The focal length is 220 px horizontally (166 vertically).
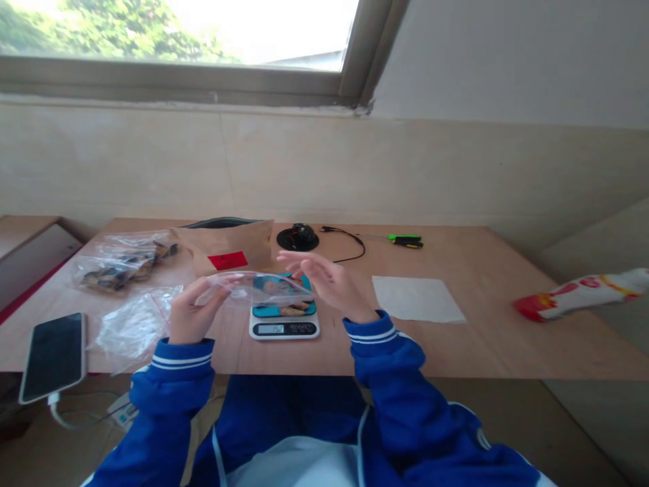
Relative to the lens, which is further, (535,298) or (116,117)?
(535,298)

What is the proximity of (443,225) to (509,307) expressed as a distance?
1.120ft

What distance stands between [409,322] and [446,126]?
0.569 meters

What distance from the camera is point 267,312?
1.316 feet

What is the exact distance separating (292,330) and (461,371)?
0.980 ft

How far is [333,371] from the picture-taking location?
38.2 centimetres

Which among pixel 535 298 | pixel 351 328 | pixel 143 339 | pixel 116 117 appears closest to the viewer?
pixel 351 328

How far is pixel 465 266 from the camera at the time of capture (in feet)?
2.164

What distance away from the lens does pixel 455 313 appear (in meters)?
0.533

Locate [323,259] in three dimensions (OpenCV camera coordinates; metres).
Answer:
(-0.004, 0.027, 0.287)

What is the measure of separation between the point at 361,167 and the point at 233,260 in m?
0.435

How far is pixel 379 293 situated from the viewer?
0.537m

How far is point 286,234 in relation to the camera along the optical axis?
0.634 m

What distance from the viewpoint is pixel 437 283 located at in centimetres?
59.5

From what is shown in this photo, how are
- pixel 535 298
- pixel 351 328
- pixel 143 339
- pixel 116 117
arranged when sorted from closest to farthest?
pixel 351 328 < pixel 143 339 < pixel 116 117 < pixel 535 298

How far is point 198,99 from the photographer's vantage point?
1.263ft

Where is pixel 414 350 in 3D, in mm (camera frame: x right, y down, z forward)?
(104, 173, 288)

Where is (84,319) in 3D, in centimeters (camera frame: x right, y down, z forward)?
(-45.5, 19.4, 32.6)

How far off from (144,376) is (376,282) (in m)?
0.485

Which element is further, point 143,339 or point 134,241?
point 134,241

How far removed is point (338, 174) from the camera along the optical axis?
573 mm

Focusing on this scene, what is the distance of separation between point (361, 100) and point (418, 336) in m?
0.629

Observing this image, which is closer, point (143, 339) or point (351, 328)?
point (351, 328)
